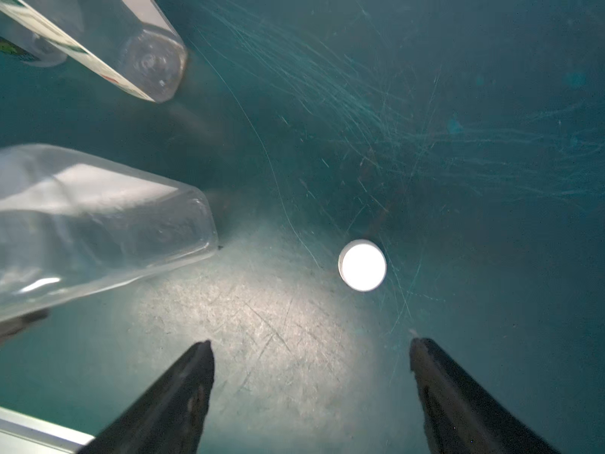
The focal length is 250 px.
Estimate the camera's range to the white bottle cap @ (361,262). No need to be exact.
9 in
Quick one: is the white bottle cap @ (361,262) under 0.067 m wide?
yes
